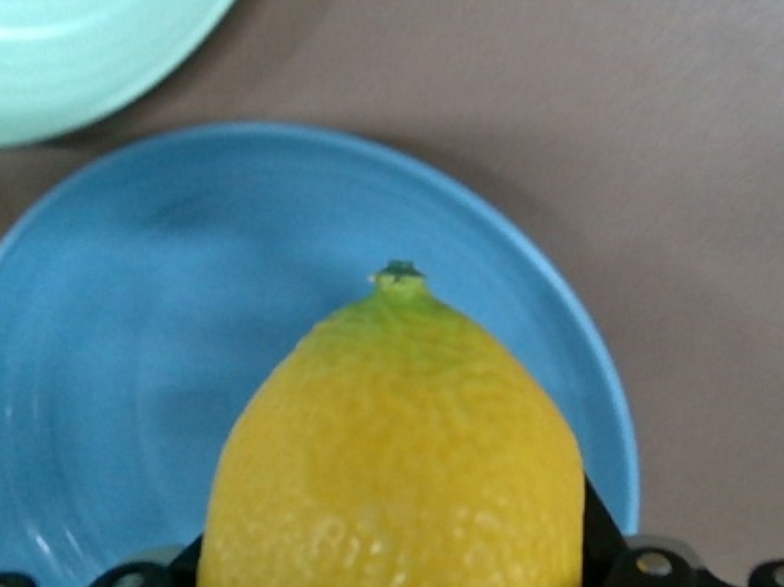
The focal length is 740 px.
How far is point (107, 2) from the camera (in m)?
0.195
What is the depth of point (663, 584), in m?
0.107
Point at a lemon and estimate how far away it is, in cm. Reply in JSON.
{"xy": [395, 510], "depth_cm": 9.4}
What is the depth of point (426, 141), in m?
0.205
